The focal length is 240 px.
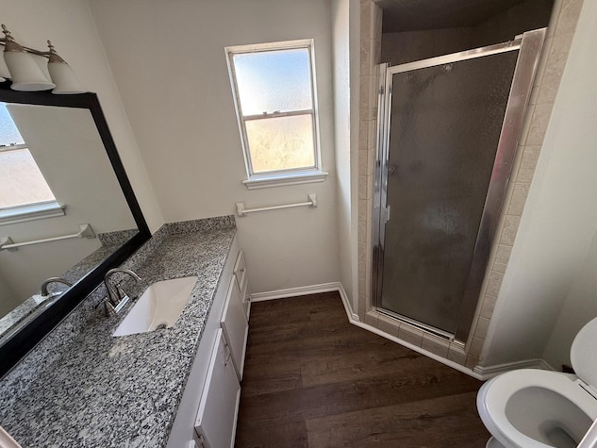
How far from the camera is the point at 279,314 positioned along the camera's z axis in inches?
85.2

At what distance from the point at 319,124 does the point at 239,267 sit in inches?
50.2

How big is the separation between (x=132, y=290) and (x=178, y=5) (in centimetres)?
174

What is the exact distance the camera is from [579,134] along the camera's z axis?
3.15 feet

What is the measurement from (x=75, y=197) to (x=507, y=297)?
2.31m

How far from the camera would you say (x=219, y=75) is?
1637 millimetres

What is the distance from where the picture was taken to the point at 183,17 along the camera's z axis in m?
1.50

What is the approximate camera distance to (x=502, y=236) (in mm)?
1187

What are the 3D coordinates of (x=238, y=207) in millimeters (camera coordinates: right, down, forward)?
(-494, -139, 1967)

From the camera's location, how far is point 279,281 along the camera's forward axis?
2.32 meters

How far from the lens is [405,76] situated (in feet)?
4.34

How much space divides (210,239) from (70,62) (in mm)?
1266

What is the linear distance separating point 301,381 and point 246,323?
0.61 m

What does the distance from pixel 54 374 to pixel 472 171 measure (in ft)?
6.85

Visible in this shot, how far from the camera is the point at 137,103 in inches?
64.5

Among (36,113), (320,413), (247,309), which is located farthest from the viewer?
(247,309)

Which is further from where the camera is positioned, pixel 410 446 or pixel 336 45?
pixel 336 45

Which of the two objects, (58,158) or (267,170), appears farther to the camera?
(267,170)

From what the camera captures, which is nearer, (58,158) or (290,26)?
(58,158)

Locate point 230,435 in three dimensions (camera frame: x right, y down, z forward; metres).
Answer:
(-0.35, 1.09, 1.23)

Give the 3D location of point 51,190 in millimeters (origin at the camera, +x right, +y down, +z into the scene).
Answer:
(-1138, -152, 1104)

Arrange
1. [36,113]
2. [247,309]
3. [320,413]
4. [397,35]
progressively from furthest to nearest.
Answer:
[247,309], [397,35], [320,413], [36,113]

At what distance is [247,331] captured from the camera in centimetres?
197
